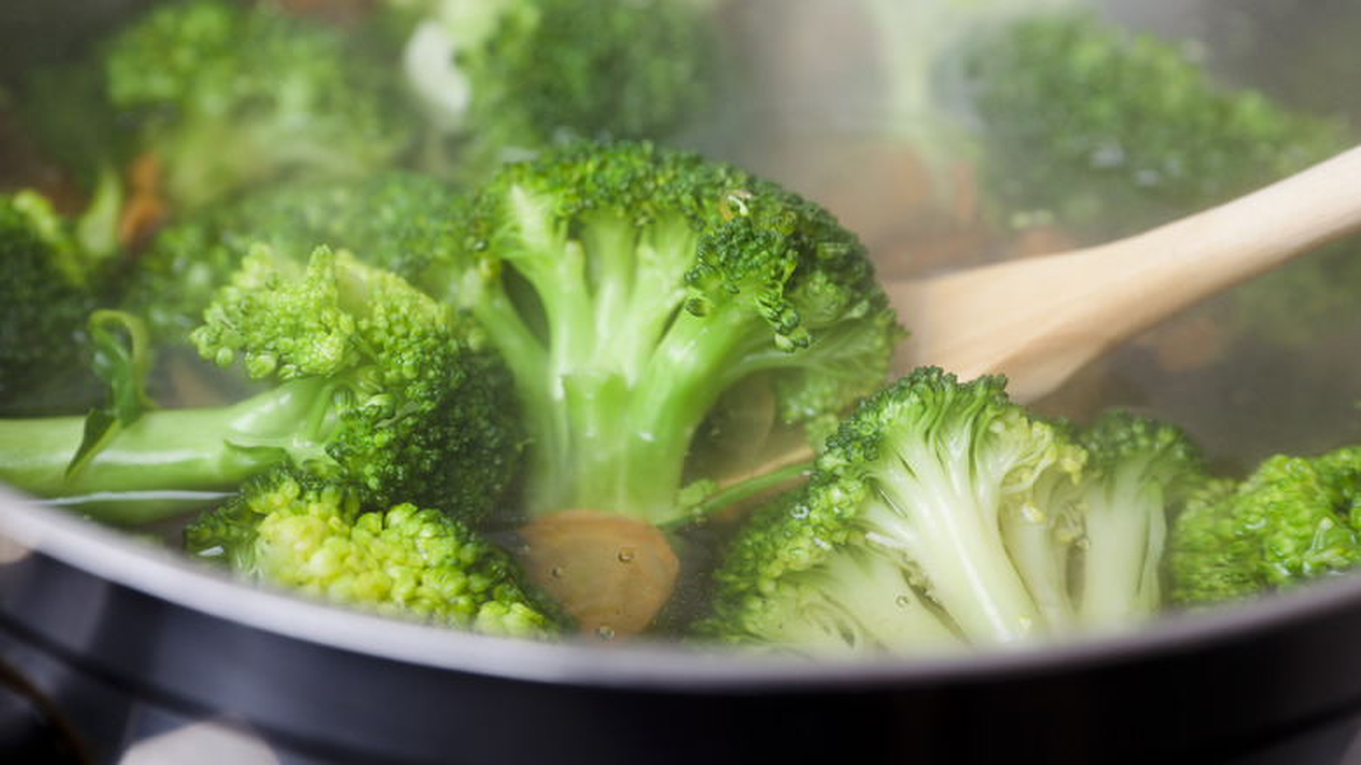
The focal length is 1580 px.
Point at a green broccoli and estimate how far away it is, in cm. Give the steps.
Pixel: (955, 528)
Edge pixels: (718, 577), (1196, 475)
Size in the image = sqrt((1196 - 718)^2 + (577 - 475)^2) = 489 px
Actual size ≈ 6.4 cm
Depth = focal length * actual size / size in the image = 1580 * 6.4 / 489 = 20.7 cm
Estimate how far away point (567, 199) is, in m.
0.229
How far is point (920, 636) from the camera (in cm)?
20.1
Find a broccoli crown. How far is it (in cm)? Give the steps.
Pixel: (655, 310)
Edge pixels: (421, 282), (899, 327)
Size in the image = sqrt((899 - 421)^2 + (327 - 282)^2) = 480 px
Actual size ≈ 6.9 cm
Depth = focal length * actual size / size in the image = 1580 * 6.9 / 480 = 22.7 cm
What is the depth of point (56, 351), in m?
0.251
